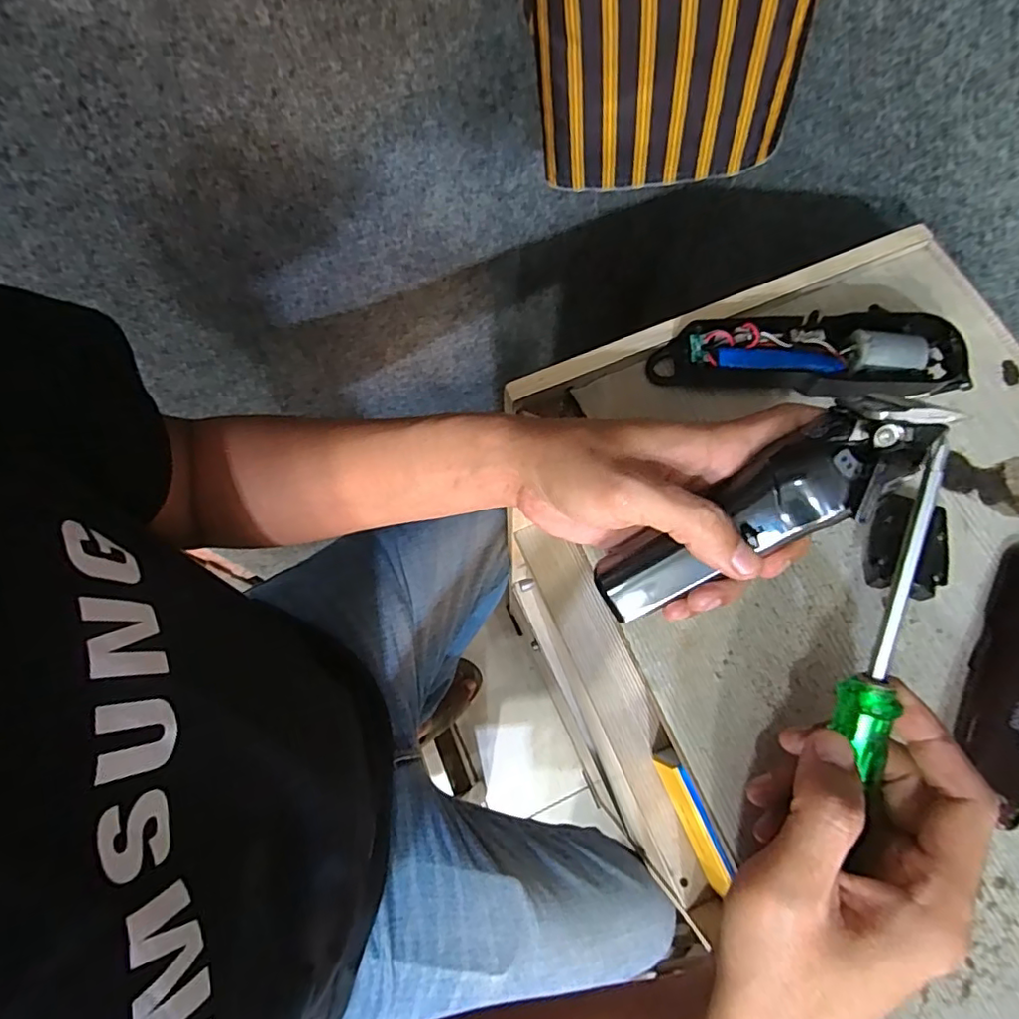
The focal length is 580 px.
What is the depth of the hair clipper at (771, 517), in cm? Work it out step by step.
Edge pixels: (617, 622), (946, 410)
Real size: about 18.1 cm
Size in pixels = sqrt((946 - 617)^2 + (622 - 410)^2) = 391 px
Distance = focal length * real size / size in pixels = 580 * 18.1 / 391 = 26.8 cm
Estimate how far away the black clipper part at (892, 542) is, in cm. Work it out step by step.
Edge pixels: (912, 497), (912, 599)
Real size: about 5.6 cm
Size in pixels = 599 - 497 = 102 px
Distance = focal length * real size / size in pixels = 580 * 5.6 / 102 = 31.8 cm
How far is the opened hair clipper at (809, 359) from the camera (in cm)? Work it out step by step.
Edge pixels: (645, 361), (968, 353)
Real size: about 18.7 cm
Size in pixels = sqrt((968 - 645)^2 + (361 - 353)^2) = 323 px
Distance = focal length * real size / size in pixels = 580 * 18.7 / 323 = 33.6 cm
